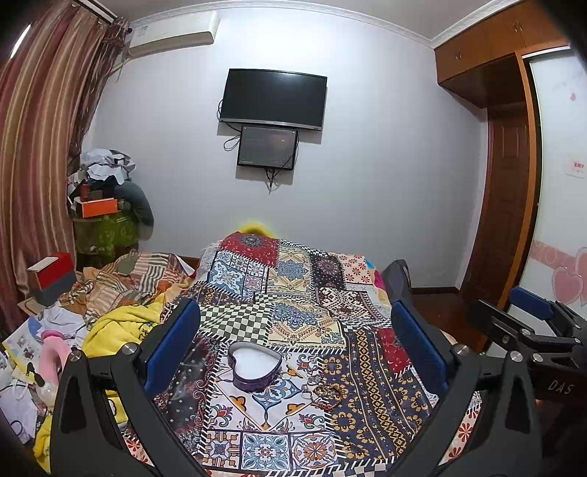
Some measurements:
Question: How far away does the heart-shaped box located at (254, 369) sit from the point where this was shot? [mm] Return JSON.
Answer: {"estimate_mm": 352}

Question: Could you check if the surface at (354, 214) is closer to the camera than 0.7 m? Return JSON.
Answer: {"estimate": false}

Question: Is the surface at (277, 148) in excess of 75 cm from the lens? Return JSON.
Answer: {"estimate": true}

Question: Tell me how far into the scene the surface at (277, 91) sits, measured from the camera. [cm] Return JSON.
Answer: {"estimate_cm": 136.0}

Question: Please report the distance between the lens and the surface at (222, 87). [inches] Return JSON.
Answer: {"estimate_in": 54.3}

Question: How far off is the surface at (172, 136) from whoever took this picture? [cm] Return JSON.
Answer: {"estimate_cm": 145.1}

